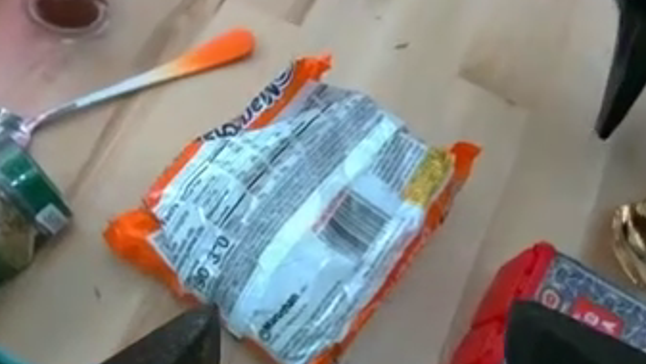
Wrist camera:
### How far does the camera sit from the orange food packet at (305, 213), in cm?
Its depth is about 25.6 cm.

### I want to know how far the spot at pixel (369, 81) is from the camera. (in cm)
33.1 cm, roughly.

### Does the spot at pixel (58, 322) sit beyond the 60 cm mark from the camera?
No.

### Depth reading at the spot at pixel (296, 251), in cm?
I'd estimate 24.8 cm.

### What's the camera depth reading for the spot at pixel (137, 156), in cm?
About 29.9 cm from the camera.

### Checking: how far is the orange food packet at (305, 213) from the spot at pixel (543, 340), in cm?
approx 17.0 cm

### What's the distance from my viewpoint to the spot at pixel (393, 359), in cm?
Estimated at 27.5 cm.

